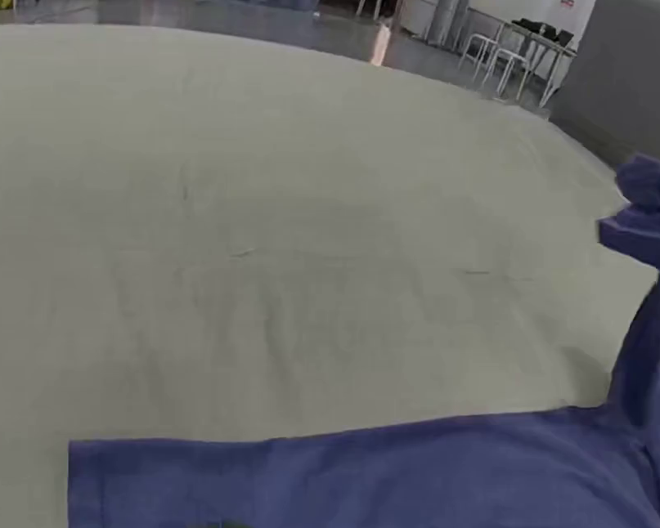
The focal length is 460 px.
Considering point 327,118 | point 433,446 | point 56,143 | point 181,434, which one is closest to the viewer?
point 181,434

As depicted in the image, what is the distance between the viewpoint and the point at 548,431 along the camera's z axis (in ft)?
1.07

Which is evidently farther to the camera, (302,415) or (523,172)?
(523,172)

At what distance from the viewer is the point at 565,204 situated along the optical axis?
29.69 inches

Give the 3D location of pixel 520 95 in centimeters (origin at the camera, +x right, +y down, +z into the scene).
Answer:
(234.2, -201.5, 520.3)

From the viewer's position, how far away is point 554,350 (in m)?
0.41

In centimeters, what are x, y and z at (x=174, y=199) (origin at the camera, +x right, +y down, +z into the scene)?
(-14.0, -6.2, 41.1)

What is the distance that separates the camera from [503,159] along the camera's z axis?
81.8 cm

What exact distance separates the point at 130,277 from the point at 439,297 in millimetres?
262

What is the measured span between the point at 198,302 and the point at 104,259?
83mm

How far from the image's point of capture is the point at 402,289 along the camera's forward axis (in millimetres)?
405

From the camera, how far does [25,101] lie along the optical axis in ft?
1.69

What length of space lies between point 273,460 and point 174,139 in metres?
0.40

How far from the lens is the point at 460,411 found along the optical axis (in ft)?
1.03

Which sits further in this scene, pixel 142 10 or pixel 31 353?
pixel 142 10

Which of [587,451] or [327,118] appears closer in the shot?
[587,451]

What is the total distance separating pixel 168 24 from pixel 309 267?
4.06 meters

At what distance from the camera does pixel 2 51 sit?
68.1cm

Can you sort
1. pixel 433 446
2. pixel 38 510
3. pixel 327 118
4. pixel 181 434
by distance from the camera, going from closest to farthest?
pixel 38 510 → pixel 181 434 → pixel 433 446 → pixel 327 118

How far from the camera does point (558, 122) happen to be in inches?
53.63

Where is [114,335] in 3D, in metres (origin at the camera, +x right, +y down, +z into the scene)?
(-0.136, 0.044, 0.271)

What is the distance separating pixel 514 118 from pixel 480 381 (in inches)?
40.18

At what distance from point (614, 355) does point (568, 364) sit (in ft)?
0.30
